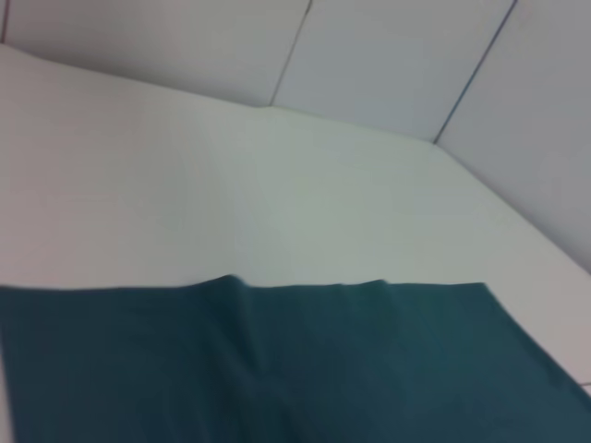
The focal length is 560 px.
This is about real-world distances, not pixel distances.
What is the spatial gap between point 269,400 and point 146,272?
148 millimetres

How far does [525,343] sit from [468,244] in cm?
20.3

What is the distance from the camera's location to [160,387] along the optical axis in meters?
0.364

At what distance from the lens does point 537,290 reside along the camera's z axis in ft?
2.423

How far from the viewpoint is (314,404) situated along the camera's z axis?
0.402 m

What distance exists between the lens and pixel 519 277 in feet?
2.458

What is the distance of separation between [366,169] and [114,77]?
15.11 inches

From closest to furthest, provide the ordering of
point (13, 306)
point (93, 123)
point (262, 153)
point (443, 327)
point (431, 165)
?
point (13, 306) < point (443, 327) < point (93, 123) < point (262, 153) < point (431, 165)

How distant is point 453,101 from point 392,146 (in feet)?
0.585

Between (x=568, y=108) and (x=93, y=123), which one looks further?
(x=568, y=108)

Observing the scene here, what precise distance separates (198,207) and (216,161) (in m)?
0.121

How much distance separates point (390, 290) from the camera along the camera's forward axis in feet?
1.880

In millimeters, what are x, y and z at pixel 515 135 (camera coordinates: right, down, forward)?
(400, -160, 1003)

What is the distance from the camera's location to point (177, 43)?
31.50 inches

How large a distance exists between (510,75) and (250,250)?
2.291ft

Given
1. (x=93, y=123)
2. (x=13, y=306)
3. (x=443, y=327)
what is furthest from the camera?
(x=93, y=123)

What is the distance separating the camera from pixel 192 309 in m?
0.436

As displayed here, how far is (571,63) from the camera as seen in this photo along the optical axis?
3.031 feet

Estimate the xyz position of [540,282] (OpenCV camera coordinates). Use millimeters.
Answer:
(338, 77, 764)

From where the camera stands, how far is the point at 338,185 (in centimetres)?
76.5

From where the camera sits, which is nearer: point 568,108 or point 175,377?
point 175,377

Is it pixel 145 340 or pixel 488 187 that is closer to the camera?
pixel 145 340

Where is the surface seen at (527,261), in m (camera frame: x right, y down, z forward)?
(0.340, 0.052, 0.809)
